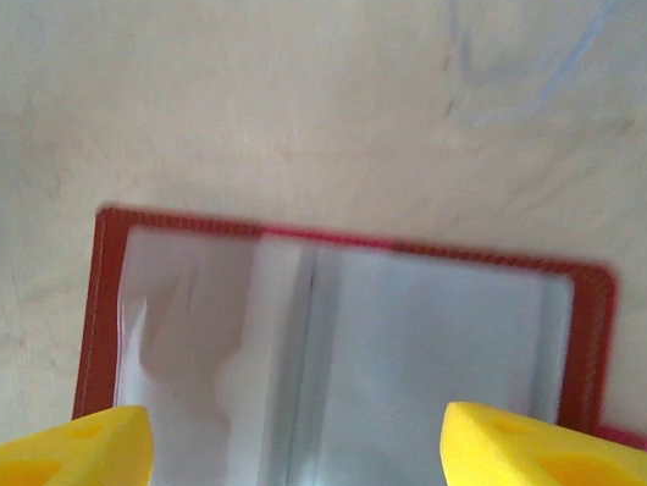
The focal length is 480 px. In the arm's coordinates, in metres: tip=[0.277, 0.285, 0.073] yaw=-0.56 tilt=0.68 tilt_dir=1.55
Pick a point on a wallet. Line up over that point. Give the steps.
Wallet: at (297, 359)
Where the gripper would land: (365, 383)
Error right in the picture ≈ -0.022 m
Error up in the picture ≈ 0.006 m
Picture right, in the arm's axes = (cos(yaw), sin(yaw)) = (cos(-0.56), sin(-0.56)) = (0.847, -0.531)
Picture up, in the arm's axes = (-sin(yaw), cos(yaw)) = (0.531, 0.847)
Move = error right * picture right + error up * picture up = -0.022 * (0.847, -0.531) + 0.006 * (0.531, 0.847) = (-0.015, 0.017) m
Target = tip + move = (0.277, 0.285) + (-0.015, 0.017) = (0.262, 0.302) m
Length of the move = sqrt((-0.015)^2 + 0.017^2) = 0.023 m
Already lined up (within 0.02 m)? 0.023 >= 0.02, so no
